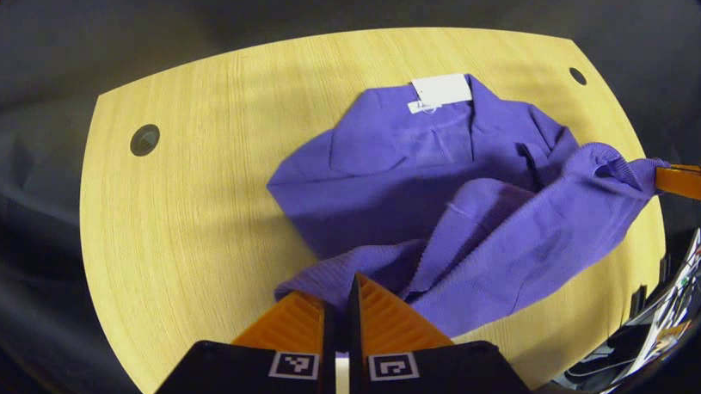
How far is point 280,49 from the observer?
0.365 metres

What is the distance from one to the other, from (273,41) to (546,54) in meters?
0.562

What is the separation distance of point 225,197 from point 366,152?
195 millimetres

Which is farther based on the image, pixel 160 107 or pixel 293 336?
pixel 160 107

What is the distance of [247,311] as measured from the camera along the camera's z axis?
0.311 meters

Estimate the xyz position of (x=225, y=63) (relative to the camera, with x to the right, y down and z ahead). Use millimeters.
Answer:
(-200, -239, 358)

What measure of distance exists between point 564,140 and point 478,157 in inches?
7.28

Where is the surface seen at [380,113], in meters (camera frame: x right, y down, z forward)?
(0.039, -0.120, 0.331)

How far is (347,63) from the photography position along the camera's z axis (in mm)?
366

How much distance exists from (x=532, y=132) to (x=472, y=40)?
222 millimetres

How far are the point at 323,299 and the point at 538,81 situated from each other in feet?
1.806

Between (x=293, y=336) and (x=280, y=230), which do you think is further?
(x=280, y=230)

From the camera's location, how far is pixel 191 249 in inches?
12.74

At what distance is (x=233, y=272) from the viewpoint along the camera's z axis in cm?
32.1

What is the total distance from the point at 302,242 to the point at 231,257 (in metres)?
0.097

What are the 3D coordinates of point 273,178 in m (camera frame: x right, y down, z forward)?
(-0.093, -0.024, 0.323)

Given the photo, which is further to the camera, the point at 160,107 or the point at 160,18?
the point at 160,107

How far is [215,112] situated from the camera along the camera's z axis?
351 mm

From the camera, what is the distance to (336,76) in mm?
362

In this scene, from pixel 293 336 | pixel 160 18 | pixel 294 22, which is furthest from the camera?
pixel 294 22

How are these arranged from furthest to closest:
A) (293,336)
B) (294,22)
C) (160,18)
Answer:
1. (294,22)
2. (160,18)
3. (293,336)

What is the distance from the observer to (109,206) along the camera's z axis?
12.63 inches

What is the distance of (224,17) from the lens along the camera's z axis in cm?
28.2
